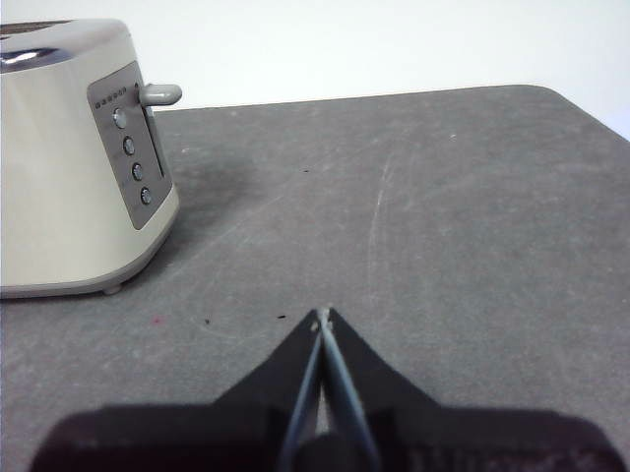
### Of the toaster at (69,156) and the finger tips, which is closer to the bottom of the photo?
the finger tips

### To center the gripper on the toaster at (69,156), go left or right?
left

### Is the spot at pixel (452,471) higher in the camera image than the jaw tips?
no

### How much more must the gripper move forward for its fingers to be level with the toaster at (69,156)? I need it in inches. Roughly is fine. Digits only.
7

